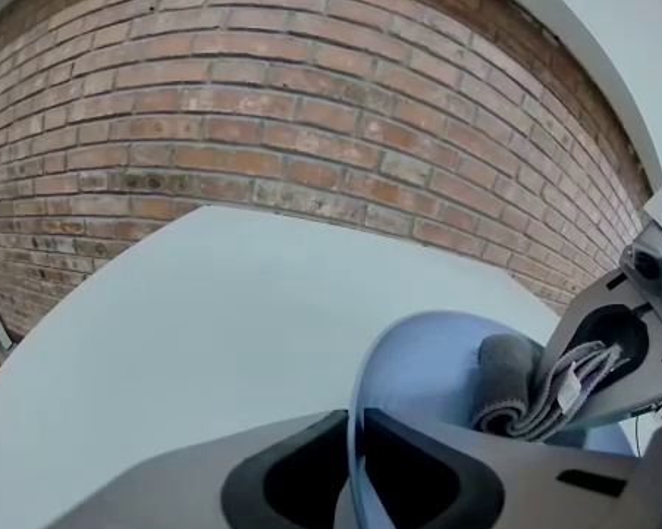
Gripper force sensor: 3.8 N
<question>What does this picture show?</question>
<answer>It shows a robot gripper at the edge of a light blue dish holding a folded grey cloth, on a white surface by a brick wall.</answer>
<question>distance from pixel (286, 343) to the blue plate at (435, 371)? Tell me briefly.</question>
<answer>From pixel (286, 343) to the blue plate at (435, 371) it is 0.12 m.</answer>
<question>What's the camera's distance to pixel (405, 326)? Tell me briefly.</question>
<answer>The depth of pixel (405, 326) is 0.15 m.</answer>
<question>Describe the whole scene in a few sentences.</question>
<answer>A smooth white surface sits in front of a brick wall, with the view curved by a wide-angle lens. Grey gripper fingers with black parts reach in from the bottom and right, and one of them is at the rim of a light blue dish. A folded grey cloth with a small white tag rests in the dish.</answer>
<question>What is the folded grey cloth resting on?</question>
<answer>The light blue dish</answer>
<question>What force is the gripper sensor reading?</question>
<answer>3.8 N</answer>
